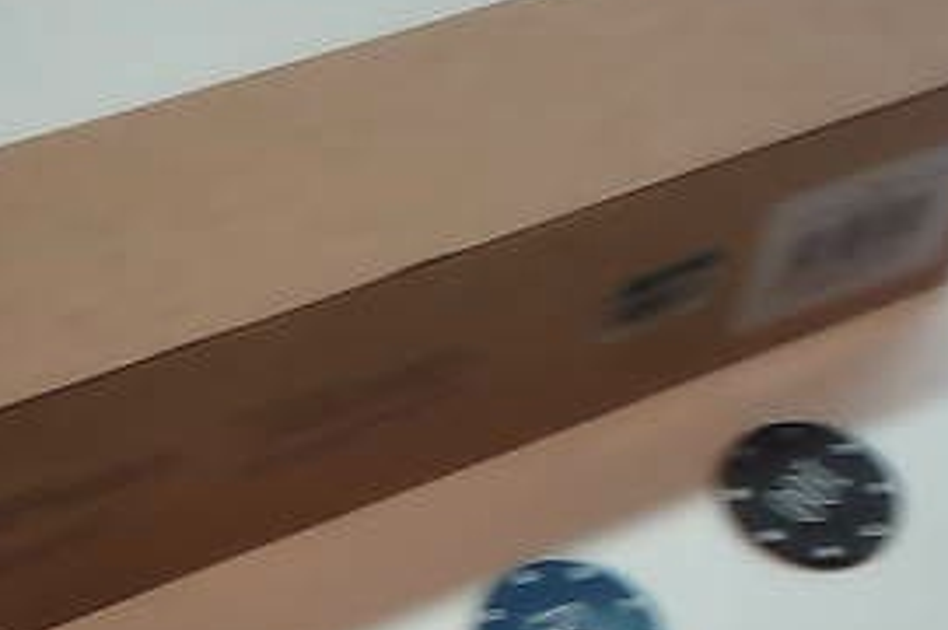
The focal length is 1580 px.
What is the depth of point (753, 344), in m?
0.371
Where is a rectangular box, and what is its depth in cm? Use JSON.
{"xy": [302, 267], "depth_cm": 29.1}
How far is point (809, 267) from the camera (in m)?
0.357
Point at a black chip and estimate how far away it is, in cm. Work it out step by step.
Pixel: (809, 491)
Endpoints: (718, 495), (897, 495)
Span in pixels = 897 - 718 = 179 px
True span ≈ 4.0 cm
Distance = focal length * true span / span in pixels = 1580 * 4.0 / 179 = 35.3 cm
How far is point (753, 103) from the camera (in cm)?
32.4
